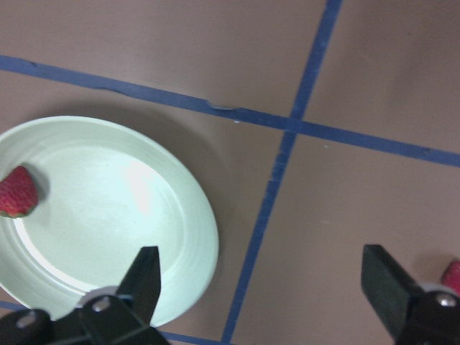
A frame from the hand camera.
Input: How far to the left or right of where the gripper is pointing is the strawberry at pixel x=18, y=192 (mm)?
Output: left: 172 mm
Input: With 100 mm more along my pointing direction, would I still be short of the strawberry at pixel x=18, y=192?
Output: no
